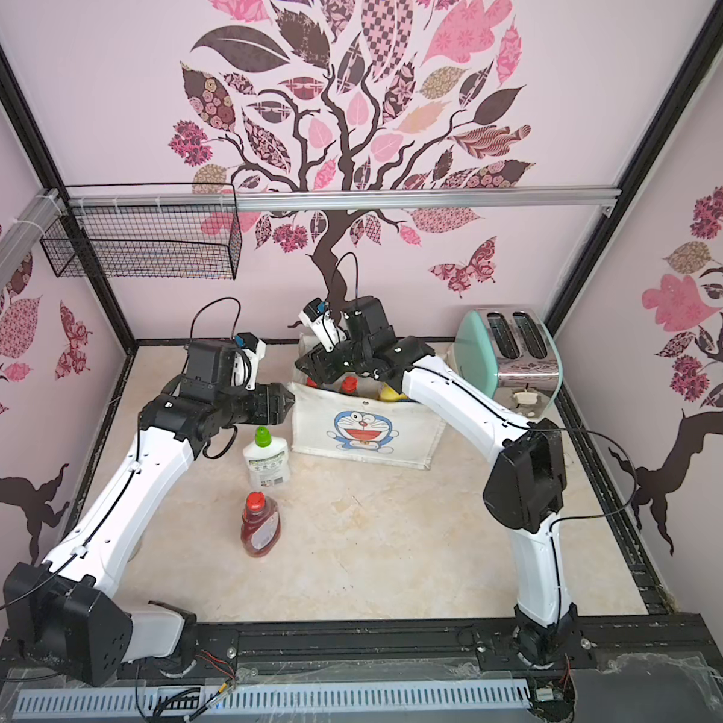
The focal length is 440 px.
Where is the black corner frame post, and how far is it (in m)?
(55, 182), 0.889 m
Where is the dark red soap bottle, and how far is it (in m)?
(260, 525), 0.774 m
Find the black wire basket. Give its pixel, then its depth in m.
(194, 225), 0.959 m
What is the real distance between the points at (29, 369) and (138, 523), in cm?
56.6
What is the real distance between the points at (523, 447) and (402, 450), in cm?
38.3
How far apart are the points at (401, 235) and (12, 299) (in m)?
0.827
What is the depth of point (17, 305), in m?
0.820
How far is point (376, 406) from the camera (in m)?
0.816
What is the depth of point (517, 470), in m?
0.516
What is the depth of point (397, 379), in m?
0.647
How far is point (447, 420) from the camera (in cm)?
61.1
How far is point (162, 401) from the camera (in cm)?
55.1
